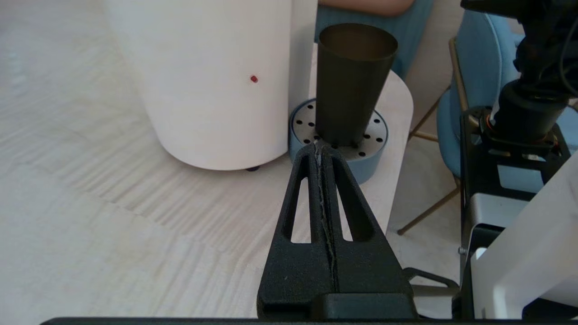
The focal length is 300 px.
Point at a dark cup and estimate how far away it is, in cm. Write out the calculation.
Location: (358, 46)
Edge pixels: (348, 144), (360, 24)
Span in the image = √((360 − 348)² + (144 − 24)²) = 121 px
Physical span ≈ 12.6 cm
Distance = focal length × physical span ÷ span in the image = 300 × 12.6 ÷ 121 = 31.2 cm
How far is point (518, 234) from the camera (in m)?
0.272
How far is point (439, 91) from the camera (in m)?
1.252
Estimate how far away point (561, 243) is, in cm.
22.4
